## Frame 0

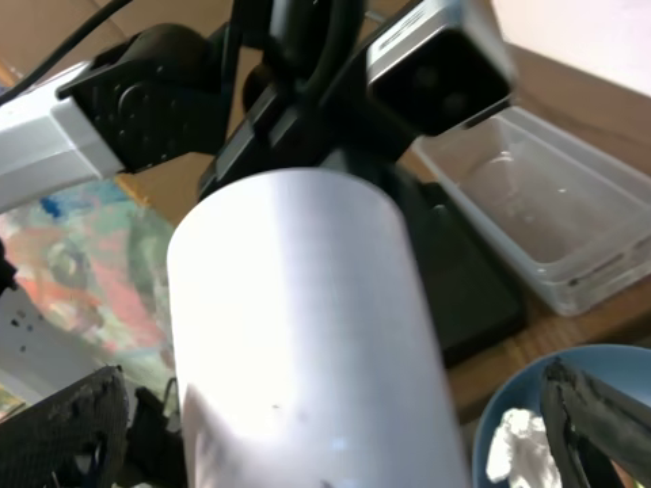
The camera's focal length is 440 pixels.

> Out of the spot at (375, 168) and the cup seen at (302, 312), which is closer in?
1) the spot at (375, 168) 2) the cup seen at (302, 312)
2)
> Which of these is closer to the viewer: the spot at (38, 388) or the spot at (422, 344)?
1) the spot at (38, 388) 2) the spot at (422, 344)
2)
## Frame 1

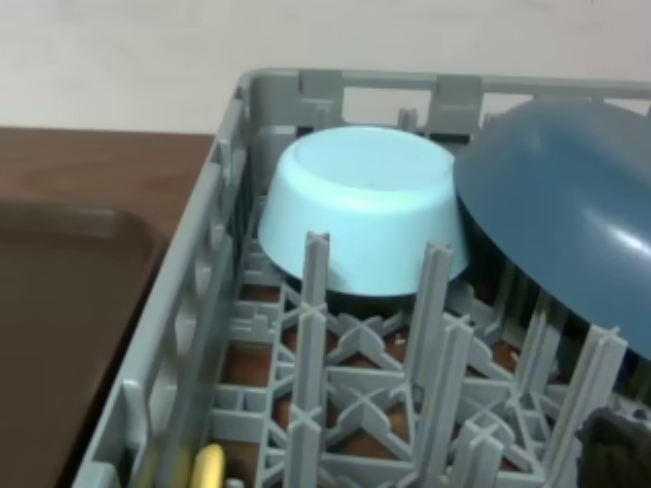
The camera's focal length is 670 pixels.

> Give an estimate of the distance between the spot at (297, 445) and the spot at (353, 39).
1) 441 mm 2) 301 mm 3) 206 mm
1)
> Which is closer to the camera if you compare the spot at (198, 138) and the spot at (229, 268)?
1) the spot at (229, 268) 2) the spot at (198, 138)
1)
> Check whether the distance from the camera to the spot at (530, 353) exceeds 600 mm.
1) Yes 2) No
2)
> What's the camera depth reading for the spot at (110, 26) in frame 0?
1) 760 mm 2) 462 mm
1)
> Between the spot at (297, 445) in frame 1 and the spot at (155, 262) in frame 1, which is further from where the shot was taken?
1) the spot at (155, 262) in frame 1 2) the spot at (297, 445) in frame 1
1)
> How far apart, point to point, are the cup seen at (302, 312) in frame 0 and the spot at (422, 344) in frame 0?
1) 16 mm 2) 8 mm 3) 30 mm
3)
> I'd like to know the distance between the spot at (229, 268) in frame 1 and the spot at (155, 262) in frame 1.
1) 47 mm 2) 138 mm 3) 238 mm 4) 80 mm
4)
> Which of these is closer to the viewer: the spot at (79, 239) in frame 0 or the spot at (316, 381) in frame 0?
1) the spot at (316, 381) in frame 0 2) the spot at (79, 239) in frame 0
1)
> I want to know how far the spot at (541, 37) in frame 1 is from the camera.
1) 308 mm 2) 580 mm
2)
